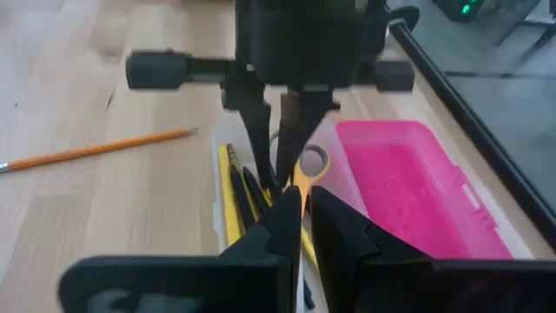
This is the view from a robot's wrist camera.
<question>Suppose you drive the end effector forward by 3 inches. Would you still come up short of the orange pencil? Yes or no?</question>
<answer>yes</answer>
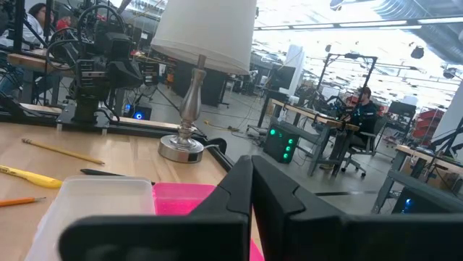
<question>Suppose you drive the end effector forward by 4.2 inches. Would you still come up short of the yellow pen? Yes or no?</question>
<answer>yes</answer>
